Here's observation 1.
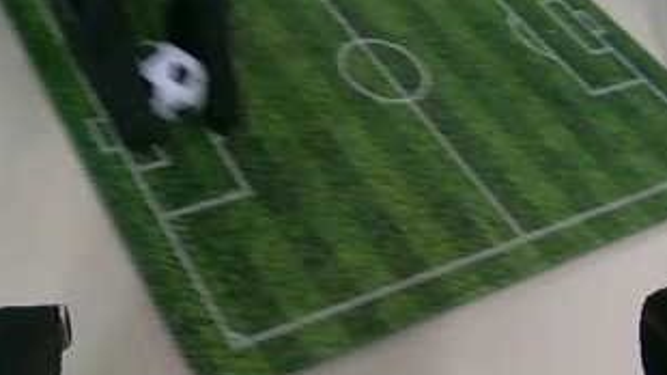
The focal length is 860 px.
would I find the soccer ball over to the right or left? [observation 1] left
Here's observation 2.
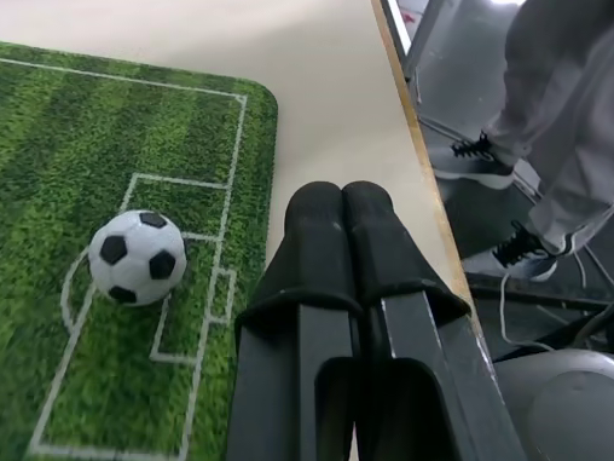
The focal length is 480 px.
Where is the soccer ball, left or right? left
